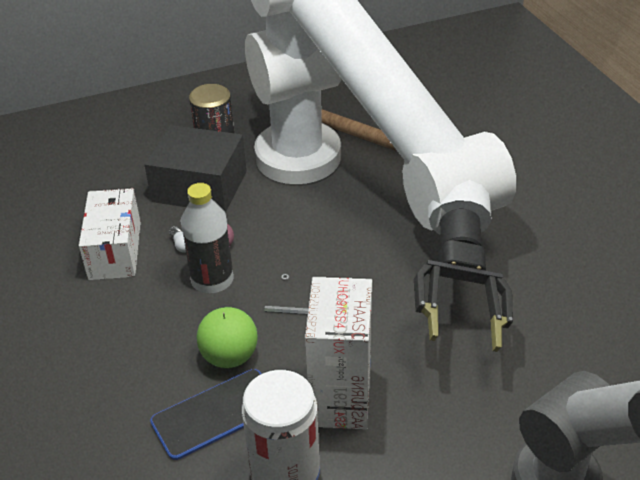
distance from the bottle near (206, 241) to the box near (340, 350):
30.1 cm
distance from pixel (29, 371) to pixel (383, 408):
46.8 cm
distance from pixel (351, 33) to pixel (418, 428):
53.0 cm
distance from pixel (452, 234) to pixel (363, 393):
25.1 cm
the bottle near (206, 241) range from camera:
120.8 cm
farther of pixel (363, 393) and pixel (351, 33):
pixel (351, 33)
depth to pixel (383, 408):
111.7 cm
